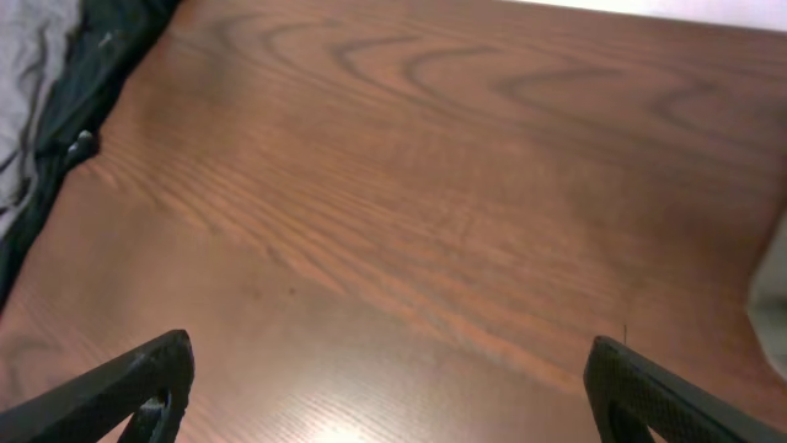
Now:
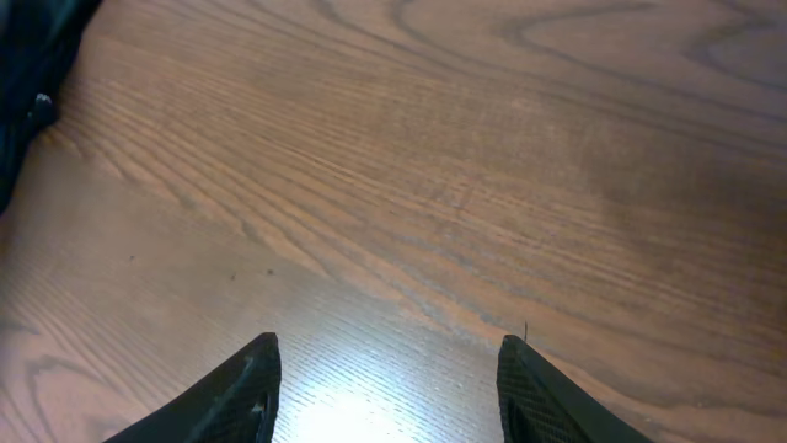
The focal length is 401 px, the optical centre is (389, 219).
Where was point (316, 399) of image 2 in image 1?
[333, 407]
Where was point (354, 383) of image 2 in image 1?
[369, 391]
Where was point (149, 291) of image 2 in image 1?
[176, 309]
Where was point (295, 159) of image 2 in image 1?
[318, 191]
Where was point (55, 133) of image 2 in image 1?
[94, 166]
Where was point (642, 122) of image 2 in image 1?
[616, 164]
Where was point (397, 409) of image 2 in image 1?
[409, 414]
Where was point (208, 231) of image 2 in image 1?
[235, 255]
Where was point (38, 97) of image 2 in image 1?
[82, 134]
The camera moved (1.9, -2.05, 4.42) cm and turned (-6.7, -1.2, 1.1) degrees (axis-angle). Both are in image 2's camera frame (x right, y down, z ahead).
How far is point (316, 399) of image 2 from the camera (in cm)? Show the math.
Match in image 1: (333, 407)
Lens distortion: small
Corrected for the turn = (333, 407) rotated by (6.7, 1.2, -1.1) degrees = (347, 353)
Disparity in y = 353 − 399 = -46 px
Pixels from centre = 353 − 219 = 134 px
Depth = (focal length × move down − pixels from centre × move ahead) ÷ disparity = (401 × (-2.05) − 134 × 4.42) ÷ (-46) = (-822.05 − 592.28) ÷ (-46) = -1414.33 ÷ (-46) = 30.7 cm
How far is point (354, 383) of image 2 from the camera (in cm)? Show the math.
Match in image 1: (369, 391)
Lens distortion: small
Corrected for the turn = (369, 391) rotated by (6.7, 1.2, -1.1) degrees = (381, 338)
Disparity in y = 338 − 383 = -45 px
Pixels from centre = 338 − 219 = 119 px
Depth = (focal length × move down − pixels from centre × move ahead) ÷ disparity = (401 × (-2.05) − 119 × 4.42) ÷ (-45) = (-822.05 − 525.98) ÷ (-45) = -1348.03 ÷ (-45) = 30.0 cm
